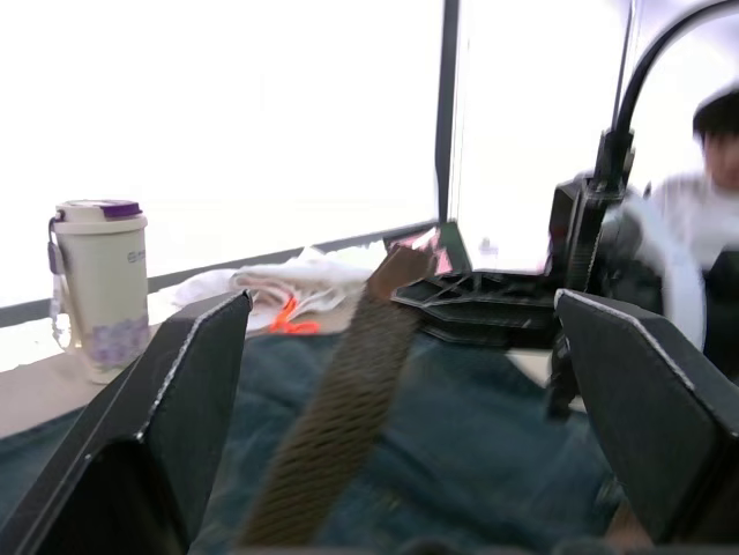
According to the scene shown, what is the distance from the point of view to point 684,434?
63 millimetres

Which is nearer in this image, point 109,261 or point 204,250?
point 109,261

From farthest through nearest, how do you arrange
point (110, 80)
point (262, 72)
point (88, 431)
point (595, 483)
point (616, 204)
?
point (262, 72) > point (110, 80) > point (595, 483) > point (616, 204) > point (88, 431)

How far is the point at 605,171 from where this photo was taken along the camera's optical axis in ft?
0.55

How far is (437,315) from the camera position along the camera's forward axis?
17.5cm

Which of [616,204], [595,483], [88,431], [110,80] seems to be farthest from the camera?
[110,80]

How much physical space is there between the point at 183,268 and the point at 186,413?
2.713 feet

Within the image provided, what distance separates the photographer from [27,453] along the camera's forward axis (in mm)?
351

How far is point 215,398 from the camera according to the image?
3.08 inches

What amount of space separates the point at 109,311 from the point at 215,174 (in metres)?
0.49

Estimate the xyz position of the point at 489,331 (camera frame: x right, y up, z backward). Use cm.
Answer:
(4.4, -2.0, -17.0)

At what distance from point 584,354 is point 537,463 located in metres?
0.28

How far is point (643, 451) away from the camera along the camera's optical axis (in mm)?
72

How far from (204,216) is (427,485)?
705 mm

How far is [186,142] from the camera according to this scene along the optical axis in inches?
32.62

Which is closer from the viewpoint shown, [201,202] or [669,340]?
[669,340]

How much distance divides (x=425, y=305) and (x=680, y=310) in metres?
0.09

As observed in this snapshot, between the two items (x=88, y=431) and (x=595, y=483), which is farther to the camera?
(x=595, y=483)

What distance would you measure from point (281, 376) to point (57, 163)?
0.51 meters

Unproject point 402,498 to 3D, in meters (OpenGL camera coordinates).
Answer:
(0.021, -0.144, -0.296)

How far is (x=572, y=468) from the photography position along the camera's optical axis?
32.5 cm

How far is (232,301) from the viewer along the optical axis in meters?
0.09

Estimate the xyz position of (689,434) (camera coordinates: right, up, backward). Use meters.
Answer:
(0.044, -0.021, -0.062)
